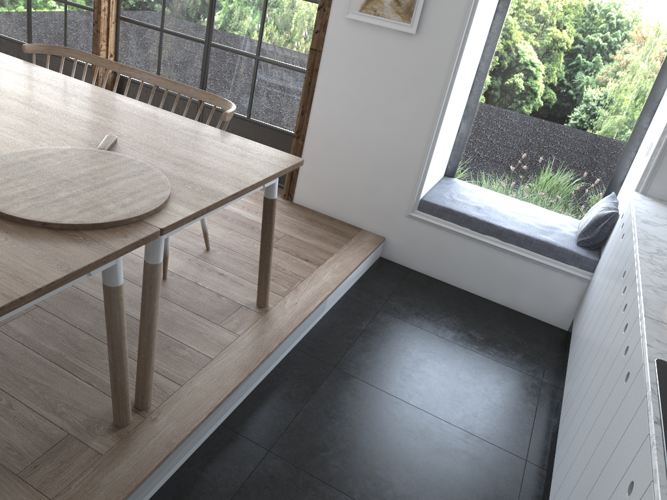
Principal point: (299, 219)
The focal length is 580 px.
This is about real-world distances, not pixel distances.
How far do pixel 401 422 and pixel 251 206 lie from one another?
1.77 metres

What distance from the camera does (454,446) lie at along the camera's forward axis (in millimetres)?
2340

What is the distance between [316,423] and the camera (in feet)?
7.61

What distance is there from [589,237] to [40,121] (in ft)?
9.33

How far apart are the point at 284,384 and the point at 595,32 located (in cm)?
265

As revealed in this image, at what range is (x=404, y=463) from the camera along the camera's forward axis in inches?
87.2

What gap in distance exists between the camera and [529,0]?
135 inches

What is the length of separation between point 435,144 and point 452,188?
50cm

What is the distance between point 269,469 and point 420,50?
2.30 m

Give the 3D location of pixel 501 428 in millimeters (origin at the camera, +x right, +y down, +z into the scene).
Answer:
(874, 906, 2487)

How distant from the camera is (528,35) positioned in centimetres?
348

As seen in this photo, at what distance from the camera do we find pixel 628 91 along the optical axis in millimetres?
3332

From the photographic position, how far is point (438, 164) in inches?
142

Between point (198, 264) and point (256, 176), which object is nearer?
point (256, 176)

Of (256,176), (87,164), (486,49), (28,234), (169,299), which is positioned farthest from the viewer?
(486,49)

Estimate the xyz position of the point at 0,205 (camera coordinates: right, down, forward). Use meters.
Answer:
(-0.83, -0.04, 1.60)

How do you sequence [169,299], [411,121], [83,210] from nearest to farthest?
[83,210], [169,299], [411,121]

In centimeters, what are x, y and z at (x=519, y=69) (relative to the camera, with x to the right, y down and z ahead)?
(135, -92, 356)

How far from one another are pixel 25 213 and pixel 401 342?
1.95 metres

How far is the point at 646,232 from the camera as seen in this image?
7.92ft

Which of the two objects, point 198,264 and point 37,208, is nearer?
point 37,208

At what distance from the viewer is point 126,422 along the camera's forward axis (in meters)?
1.95
